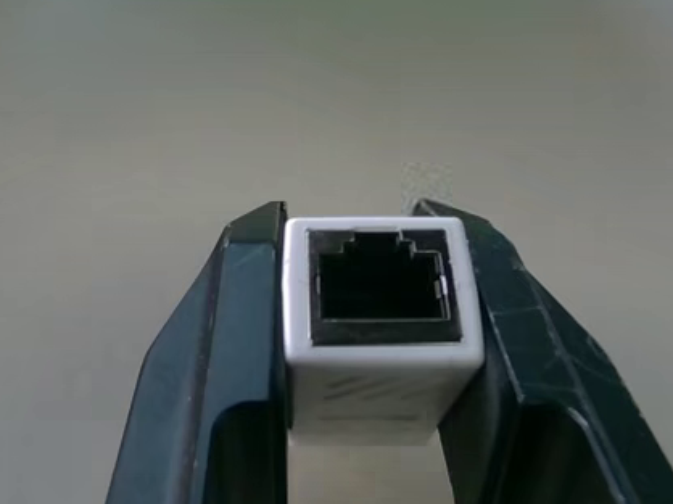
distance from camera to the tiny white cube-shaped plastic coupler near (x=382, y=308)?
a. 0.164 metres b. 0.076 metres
b
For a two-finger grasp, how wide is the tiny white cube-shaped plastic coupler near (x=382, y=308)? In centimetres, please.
2.0 centimetres.
